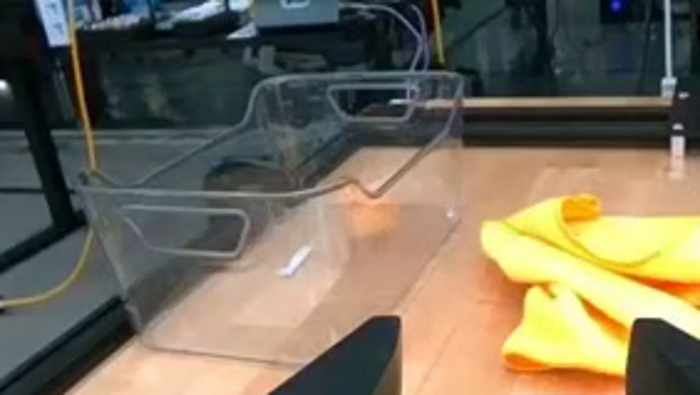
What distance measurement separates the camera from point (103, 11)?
2672 millimetres

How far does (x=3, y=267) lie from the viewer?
3.062 meters

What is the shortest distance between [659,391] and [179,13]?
260.4cm

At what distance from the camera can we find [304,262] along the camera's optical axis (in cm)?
41.7

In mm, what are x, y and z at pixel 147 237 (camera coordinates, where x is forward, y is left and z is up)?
(456, 109, -22)

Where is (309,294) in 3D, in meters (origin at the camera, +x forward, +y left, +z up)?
(0.425, 0.020, -0.051)

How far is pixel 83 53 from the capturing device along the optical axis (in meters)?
2.546

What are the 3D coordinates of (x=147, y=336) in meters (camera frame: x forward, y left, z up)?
(0.494, 0.118, -0.083)

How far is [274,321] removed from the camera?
0.445 m

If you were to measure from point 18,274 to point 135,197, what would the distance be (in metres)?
2.751

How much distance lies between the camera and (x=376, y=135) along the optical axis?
674 millimetres

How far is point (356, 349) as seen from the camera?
0.090 m

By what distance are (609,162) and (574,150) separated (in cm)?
4.8

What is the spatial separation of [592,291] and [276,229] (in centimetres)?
16.8

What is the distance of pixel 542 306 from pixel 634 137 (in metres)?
0.358

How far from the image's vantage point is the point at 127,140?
4.234 metres

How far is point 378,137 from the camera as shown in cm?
67.5
